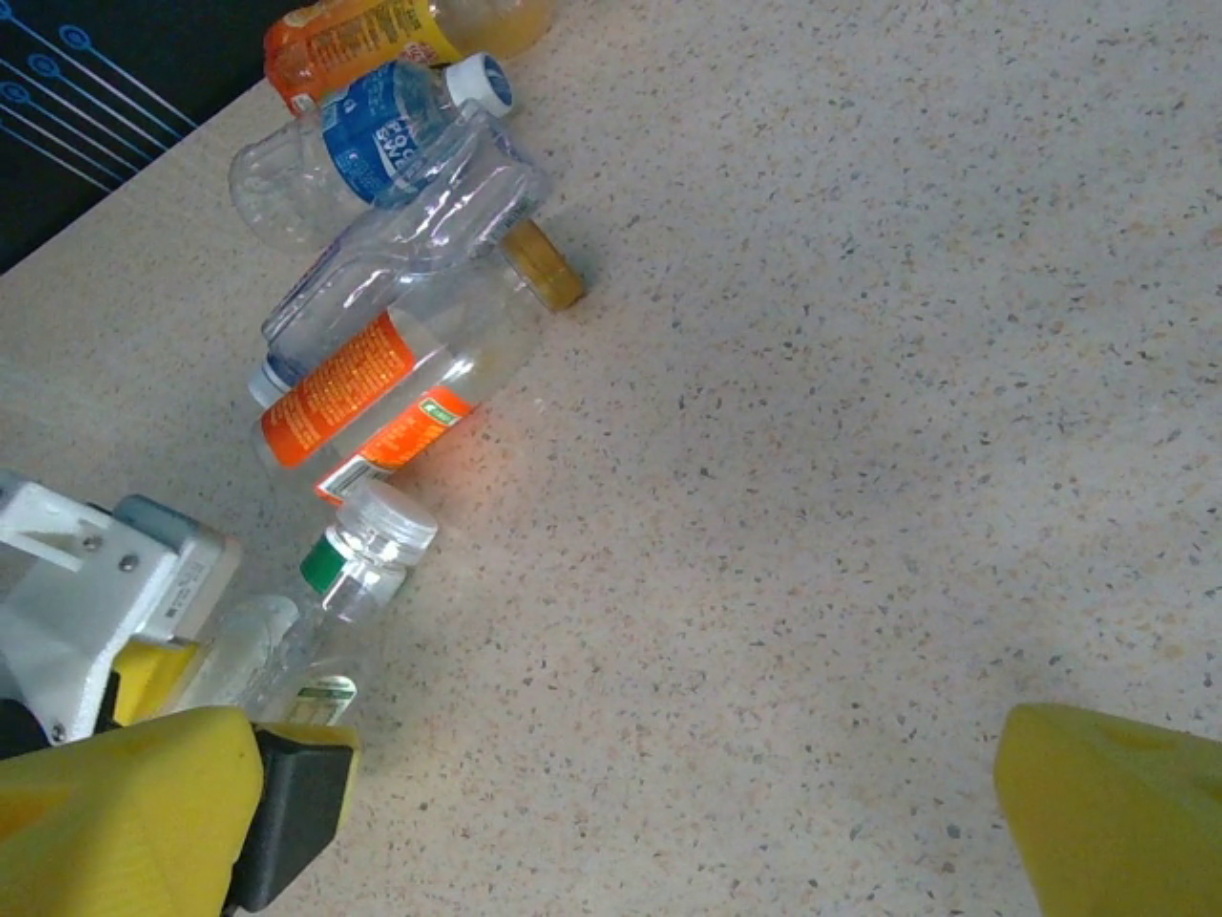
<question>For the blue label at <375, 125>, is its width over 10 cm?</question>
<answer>no</answer>
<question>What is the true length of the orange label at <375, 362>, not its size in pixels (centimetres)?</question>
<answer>7.4</answer>
